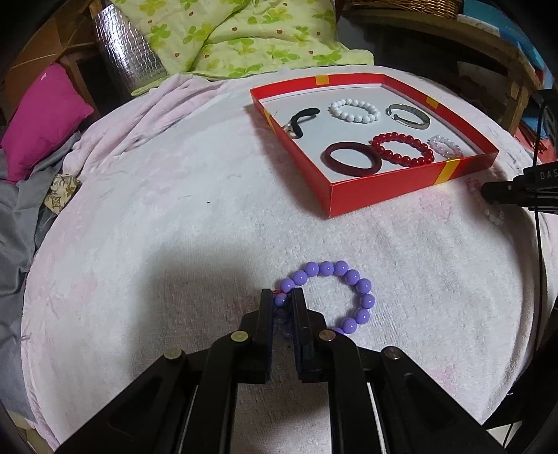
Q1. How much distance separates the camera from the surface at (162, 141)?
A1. 304 millimeters

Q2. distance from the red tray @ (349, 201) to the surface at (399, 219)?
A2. 45 millimeters

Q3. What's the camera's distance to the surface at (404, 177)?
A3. 133 millimeters

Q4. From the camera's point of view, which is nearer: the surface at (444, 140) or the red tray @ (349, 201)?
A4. The red tray @ (349, 201)

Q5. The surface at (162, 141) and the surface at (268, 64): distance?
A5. 443 millimeters

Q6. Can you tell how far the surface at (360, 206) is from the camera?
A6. 150 millimeters

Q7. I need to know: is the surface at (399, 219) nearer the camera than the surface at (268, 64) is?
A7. Yes

